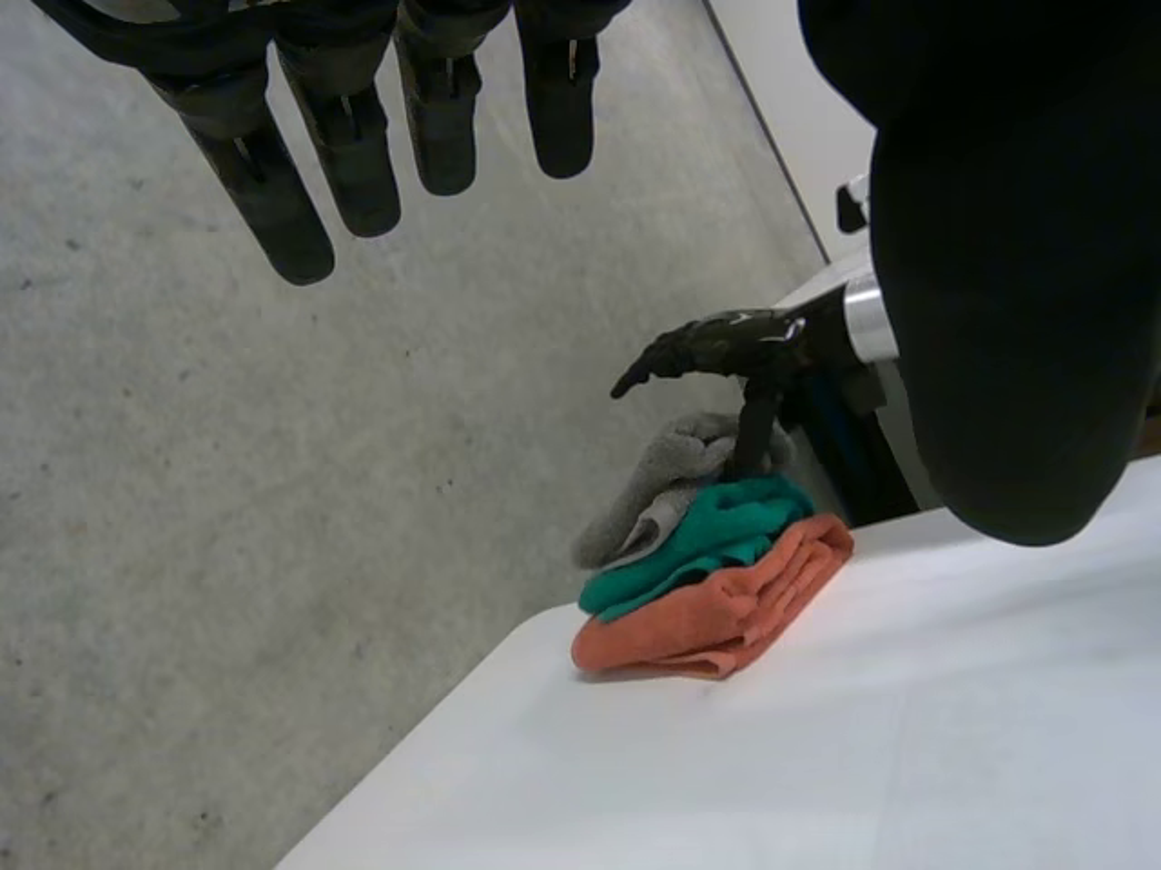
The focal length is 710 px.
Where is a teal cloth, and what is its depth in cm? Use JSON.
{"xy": [731, 521], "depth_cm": 55.2}
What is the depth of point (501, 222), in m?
1.192
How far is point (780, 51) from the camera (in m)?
2.233
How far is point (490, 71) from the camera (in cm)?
130.9
